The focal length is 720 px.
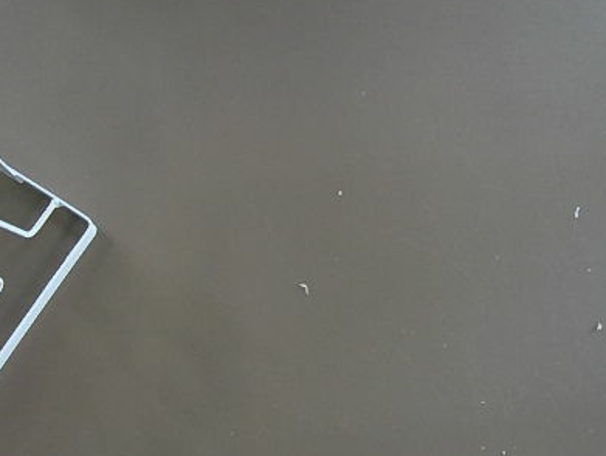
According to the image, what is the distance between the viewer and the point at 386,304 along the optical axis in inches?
17.03

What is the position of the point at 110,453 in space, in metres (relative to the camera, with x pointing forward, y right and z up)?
(0.398, -0.109, -0.128)

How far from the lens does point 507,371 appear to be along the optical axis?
0.429 metres

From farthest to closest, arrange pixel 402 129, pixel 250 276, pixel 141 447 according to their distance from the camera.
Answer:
pixel 402 129, pixel 250 276, pixel 141 447

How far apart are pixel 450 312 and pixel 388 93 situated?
0.143 metres

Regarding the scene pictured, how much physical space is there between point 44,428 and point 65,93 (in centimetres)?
20.3

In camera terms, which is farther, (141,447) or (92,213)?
(92,213)

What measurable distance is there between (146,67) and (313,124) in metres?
0.111

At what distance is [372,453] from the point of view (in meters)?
0.411

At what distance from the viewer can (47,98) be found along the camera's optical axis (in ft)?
1.459

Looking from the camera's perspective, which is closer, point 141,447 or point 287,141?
point 141,447

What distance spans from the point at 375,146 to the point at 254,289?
0.386 ft

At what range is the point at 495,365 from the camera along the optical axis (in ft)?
1.409

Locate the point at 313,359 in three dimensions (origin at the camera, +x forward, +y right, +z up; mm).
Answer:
(421, 6, -77)

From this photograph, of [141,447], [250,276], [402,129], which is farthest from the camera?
[402,129]

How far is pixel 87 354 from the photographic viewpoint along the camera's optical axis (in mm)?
410

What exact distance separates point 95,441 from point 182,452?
50 mm

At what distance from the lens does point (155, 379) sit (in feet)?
1.346

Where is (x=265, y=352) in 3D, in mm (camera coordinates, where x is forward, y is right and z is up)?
(419, -22, -73)

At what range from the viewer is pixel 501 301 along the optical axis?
43.9 centimetres

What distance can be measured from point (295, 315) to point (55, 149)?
178 millimetres

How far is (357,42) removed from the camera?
0.472m

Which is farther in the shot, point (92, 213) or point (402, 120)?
point (402, 120)
